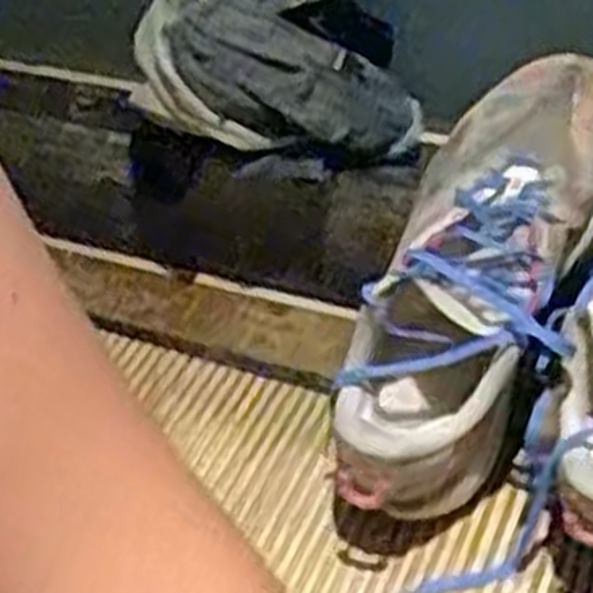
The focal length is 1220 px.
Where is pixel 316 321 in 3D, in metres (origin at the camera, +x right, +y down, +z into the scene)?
(0.014, 0.017, 0.826)

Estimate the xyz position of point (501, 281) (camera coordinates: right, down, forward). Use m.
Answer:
(0.105, -0.008, 0.630)

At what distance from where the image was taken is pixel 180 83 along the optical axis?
73.2cm

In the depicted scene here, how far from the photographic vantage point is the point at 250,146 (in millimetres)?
744

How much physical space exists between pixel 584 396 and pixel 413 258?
10.9 centimetres

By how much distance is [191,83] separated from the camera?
2.395 feet

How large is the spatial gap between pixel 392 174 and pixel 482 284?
0.150m

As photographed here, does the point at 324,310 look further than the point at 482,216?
Yes

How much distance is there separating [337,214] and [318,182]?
0.027 metres

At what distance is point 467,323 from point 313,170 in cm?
17.4

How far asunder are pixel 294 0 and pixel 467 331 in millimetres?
247

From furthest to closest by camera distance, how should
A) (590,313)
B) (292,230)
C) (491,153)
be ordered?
(292,230)
(491,153)
(590,313)

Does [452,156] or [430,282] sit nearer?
[430,282]

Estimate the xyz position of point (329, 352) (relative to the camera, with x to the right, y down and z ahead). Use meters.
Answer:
(0.023, 0.038, 0.838)

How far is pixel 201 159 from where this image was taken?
771 millimetres

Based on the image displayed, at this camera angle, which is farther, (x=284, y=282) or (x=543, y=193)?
(x=284, y=282)

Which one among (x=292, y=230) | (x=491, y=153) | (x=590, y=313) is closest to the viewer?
(x=590, y=313)

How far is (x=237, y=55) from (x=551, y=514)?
1.033ft

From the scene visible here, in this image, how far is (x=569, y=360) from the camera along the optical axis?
1.976 feet

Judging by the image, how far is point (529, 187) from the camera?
2.170 feet

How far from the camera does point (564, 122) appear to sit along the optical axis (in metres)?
0.665

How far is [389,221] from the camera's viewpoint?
762 mm

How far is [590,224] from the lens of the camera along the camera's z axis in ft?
2.232
